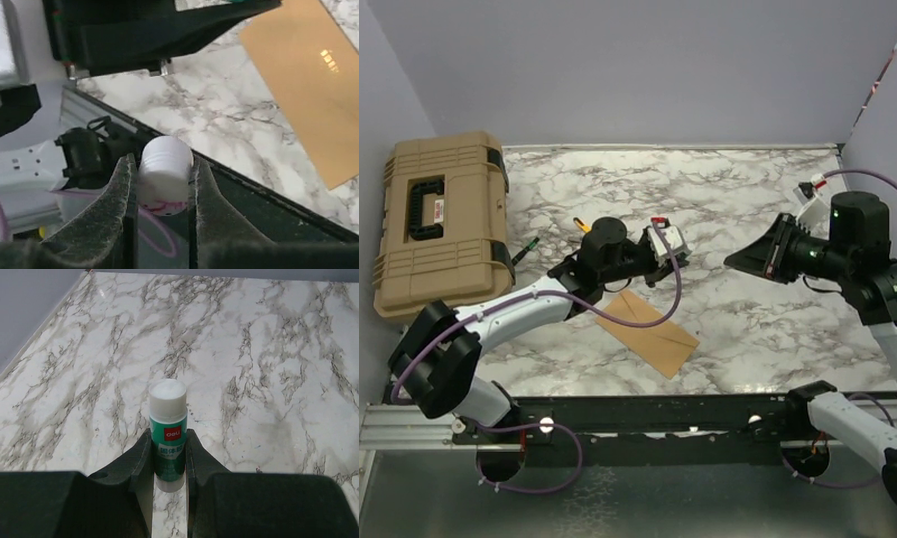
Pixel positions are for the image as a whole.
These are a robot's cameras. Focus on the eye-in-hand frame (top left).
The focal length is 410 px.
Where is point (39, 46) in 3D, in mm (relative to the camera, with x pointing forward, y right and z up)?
(219, -76, 48)

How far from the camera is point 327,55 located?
42.2 centimetres

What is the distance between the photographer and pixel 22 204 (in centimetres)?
91.3

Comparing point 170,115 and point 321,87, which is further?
point 170,115

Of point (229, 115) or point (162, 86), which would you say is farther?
point (162, 86)

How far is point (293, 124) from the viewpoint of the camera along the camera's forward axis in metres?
0.463

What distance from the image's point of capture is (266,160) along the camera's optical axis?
501mm

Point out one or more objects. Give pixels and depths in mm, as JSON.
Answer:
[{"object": "small white cap", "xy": [166, 159], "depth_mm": 131}]

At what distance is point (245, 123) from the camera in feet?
1.711

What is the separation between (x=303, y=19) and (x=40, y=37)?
12.38 inches

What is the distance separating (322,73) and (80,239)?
39.9 centimetres

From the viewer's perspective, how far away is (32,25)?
0.216 m

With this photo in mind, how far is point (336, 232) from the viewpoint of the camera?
0.441 metres

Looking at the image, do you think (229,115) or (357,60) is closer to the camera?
(357,60)

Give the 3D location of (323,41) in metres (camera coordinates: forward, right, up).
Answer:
(0.423, 0.154, 0.098)

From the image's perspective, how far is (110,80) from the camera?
0.753 meters

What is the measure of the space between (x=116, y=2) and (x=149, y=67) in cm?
5.8

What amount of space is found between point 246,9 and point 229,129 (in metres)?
0.318
